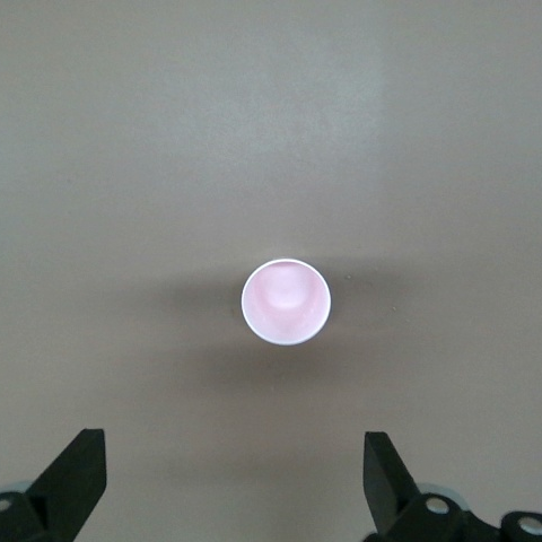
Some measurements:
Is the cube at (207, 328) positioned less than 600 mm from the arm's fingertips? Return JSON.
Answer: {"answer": null}
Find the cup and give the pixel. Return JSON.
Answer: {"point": [287, 300]}
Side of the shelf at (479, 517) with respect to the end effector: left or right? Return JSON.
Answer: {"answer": null}
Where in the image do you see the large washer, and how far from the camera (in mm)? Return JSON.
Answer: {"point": null, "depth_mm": null}
